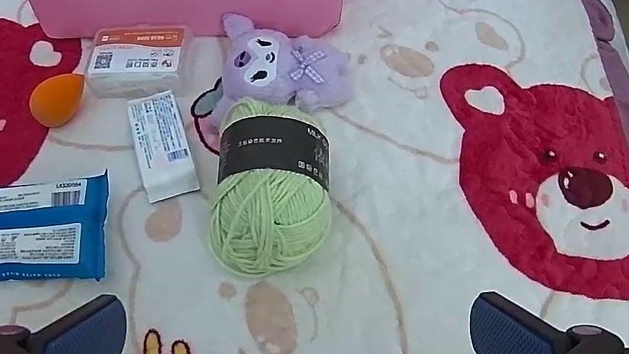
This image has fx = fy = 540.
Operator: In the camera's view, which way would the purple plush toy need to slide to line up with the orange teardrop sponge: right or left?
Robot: left
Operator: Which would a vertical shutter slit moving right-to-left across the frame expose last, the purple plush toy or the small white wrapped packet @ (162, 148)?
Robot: the small white wrapped packet
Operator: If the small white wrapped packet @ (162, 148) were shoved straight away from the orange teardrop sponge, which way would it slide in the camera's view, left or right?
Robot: right
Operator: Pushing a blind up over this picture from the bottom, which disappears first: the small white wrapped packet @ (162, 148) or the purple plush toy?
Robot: the small white wrapped packet
